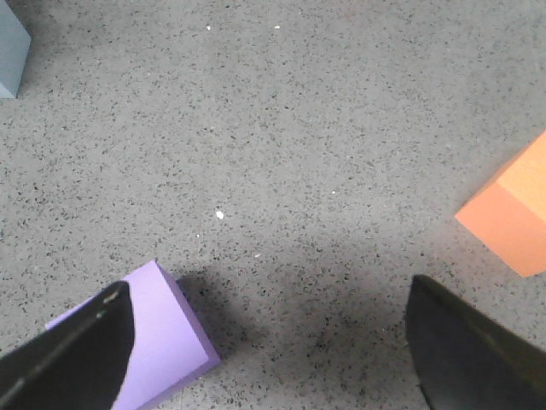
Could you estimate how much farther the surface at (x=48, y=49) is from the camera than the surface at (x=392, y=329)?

7.9 centimetres.

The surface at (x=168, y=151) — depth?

31.5 centimetres.

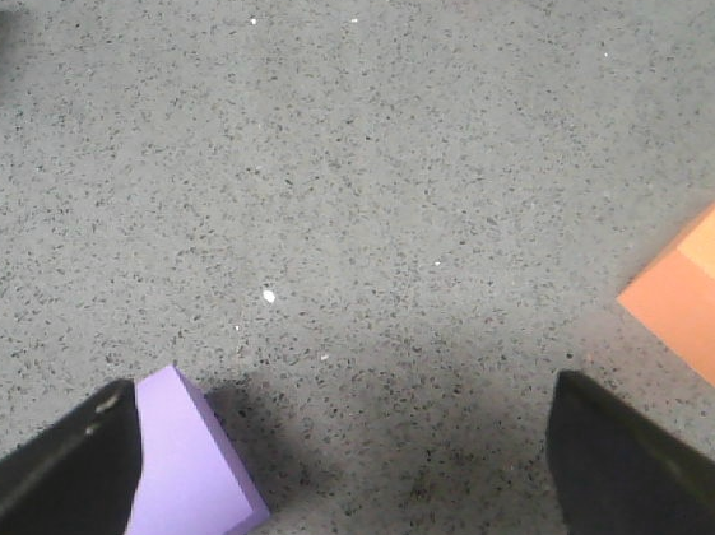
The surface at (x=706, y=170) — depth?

33.4 centimetres.

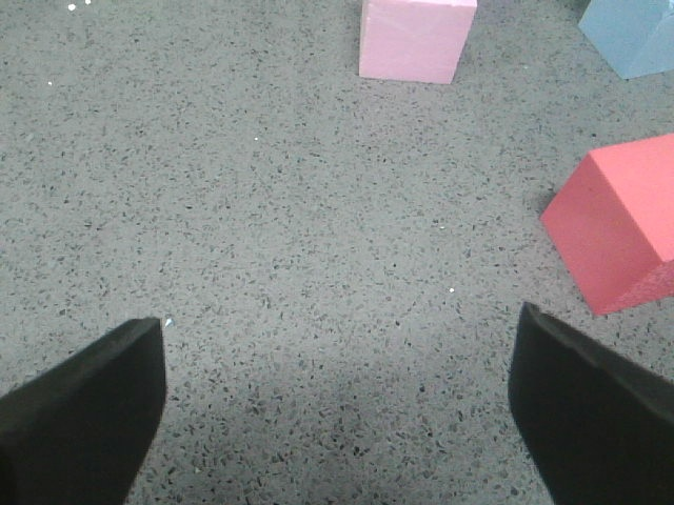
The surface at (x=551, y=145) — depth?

32.5 centimetres.

